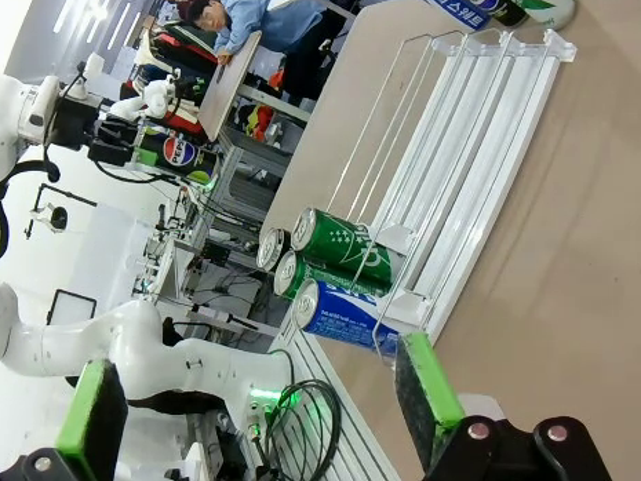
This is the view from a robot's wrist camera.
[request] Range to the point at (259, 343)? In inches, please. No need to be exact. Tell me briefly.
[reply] The distance from the camera to the point at (259, 343) is 136in.
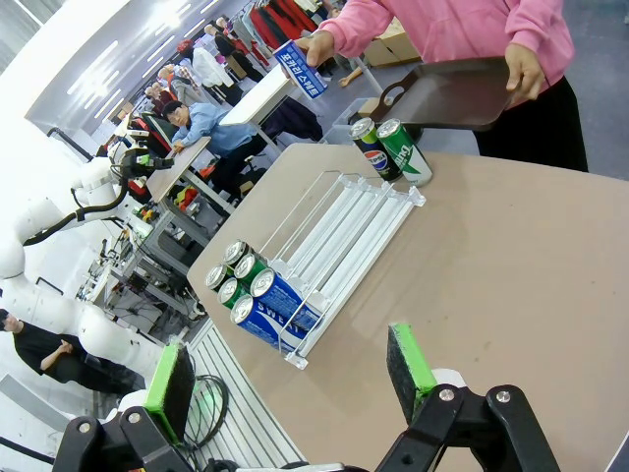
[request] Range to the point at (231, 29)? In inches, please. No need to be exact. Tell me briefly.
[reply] The distance from the camera to the point at (231, 29) is 185in.
